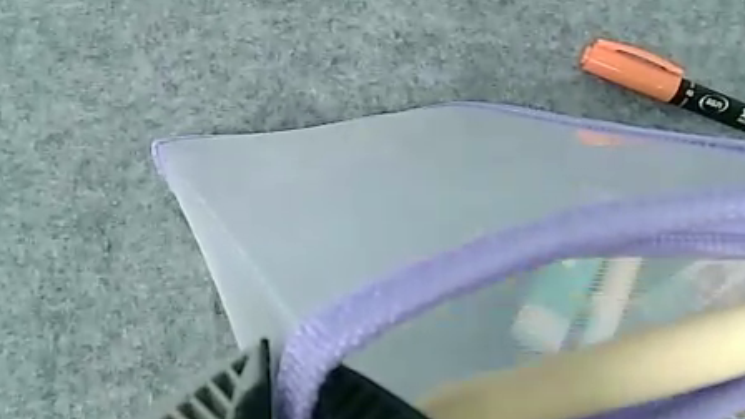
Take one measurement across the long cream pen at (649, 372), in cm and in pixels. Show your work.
Real size ≈ 1.2 cm
Opposite edges: (638, 331), (656, 397)
Size in the image = √((656 - 638)² + (397 - 331)²) = 68 px
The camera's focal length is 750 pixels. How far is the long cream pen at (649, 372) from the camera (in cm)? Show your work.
Distance = focal length × real size / size in the image = 750 × 1.2 / 68 = 13.2 cm
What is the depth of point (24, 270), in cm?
29.9
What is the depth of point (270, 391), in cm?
12.6
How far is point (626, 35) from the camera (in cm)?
32.8
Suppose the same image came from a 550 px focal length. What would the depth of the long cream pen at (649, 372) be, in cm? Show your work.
Distance = focal length × real size / size in the image = 550 × 1.2 / 68 = 9.7 cm
